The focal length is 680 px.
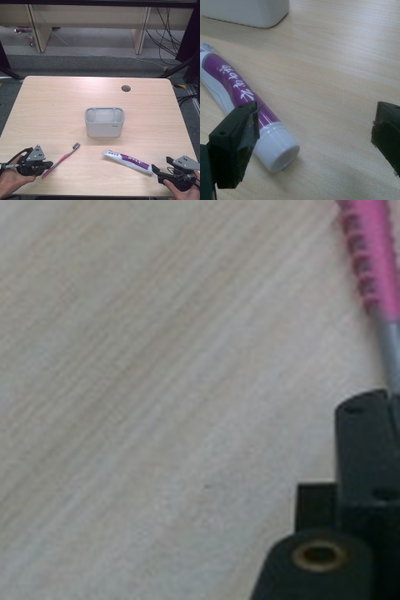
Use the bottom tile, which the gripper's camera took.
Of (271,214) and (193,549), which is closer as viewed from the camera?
(193,549)

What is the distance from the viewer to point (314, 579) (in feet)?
0.22

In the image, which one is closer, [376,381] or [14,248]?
[376,381]

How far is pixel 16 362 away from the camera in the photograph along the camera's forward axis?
14.6cm

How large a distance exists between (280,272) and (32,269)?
0.05m

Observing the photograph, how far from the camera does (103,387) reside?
0.14 m

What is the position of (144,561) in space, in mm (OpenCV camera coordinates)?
(-9, 29, 127)

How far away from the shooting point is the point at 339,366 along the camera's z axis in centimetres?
13.2

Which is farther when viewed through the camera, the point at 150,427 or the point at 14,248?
the point at 14,248

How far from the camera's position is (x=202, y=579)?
0.405ft

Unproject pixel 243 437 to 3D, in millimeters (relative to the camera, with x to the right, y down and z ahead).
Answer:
(9, 7, 131)

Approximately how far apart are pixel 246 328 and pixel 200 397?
0.02 meters

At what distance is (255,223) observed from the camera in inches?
5.76

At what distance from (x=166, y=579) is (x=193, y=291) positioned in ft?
0.19

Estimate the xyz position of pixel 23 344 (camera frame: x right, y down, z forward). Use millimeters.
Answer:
(-35, -11, 147)

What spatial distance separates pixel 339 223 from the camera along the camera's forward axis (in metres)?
0.14

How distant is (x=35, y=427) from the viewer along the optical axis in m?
0.14

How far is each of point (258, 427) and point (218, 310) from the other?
27 millimetres

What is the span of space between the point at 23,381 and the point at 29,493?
23mm

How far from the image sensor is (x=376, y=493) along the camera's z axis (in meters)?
0.08

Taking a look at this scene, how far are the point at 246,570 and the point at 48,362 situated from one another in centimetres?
5.8
